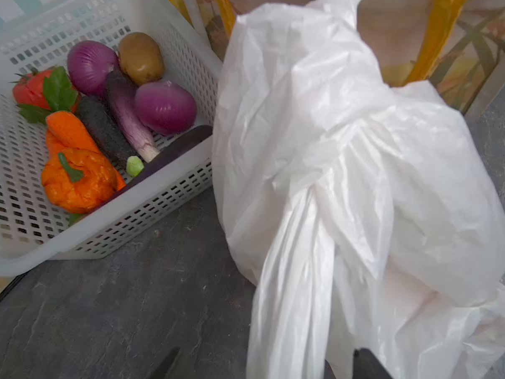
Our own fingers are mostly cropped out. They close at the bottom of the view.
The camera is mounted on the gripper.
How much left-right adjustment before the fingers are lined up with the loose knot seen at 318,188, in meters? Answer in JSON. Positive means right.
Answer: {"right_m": 0.019}
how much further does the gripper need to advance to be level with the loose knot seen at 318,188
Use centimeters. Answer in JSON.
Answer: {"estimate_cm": 3.2}
